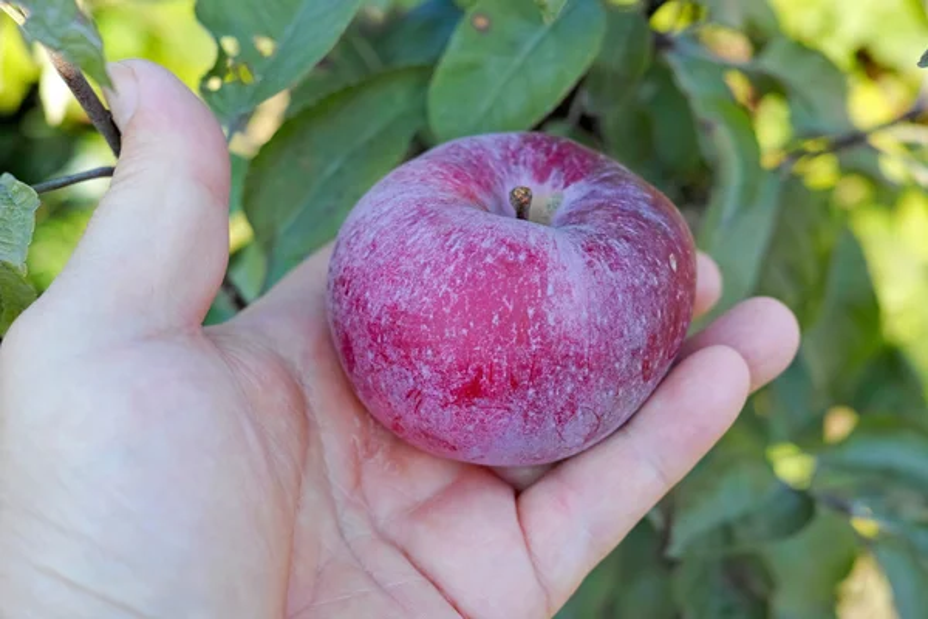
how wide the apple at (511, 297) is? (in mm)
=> ~80 mm.
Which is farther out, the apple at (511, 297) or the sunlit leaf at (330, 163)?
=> The sunlit leaf.
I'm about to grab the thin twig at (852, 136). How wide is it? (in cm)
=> ~0.4 cm.
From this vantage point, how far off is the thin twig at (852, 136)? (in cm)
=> ~38.4 cm.
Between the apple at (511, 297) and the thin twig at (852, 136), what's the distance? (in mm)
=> ~144 mm.
